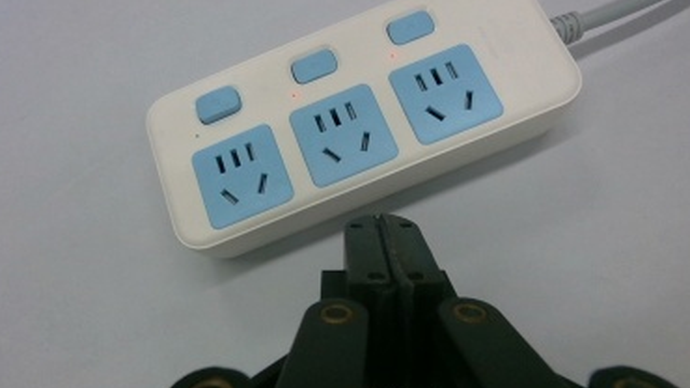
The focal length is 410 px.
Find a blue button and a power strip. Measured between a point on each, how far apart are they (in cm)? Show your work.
Blue button: at (414, 27), depth: about 16.2 cm
Power strip: at (433, 81), depth: about 15.6 cm
Difference in the image plane: about 2.5 cm
Depth difference = 16.2 - 15.6 = 0.6 cm
Distance = sqrt(difference in the image plane^2 + depth difference^2) = sqrt(2.5^2 + 0.6^2) = 2.6 cm
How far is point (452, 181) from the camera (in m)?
0.178
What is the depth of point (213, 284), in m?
0.179
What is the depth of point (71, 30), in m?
0.223
